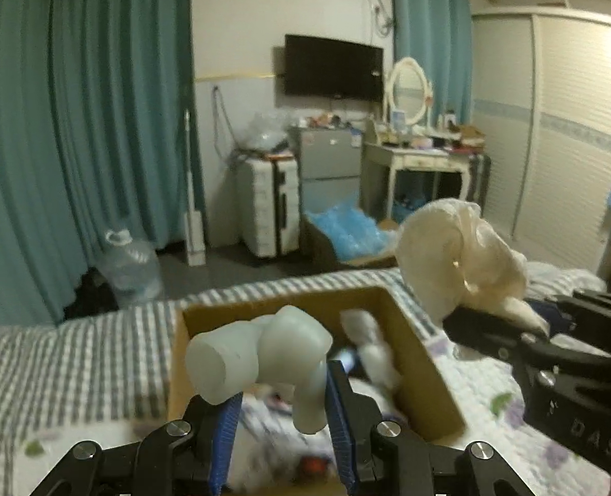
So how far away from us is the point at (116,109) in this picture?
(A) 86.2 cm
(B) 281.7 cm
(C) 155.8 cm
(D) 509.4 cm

(C)

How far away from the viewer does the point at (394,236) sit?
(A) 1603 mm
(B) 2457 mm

(A)

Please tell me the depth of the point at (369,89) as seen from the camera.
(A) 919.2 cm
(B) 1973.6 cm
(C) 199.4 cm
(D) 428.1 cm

(C)

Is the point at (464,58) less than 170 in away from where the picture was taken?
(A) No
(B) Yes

(B)

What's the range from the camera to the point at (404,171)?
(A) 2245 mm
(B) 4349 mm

(A)

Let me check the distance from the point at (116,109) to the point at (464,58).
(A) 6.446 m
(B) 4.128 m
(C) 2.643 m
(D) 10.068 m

(C)

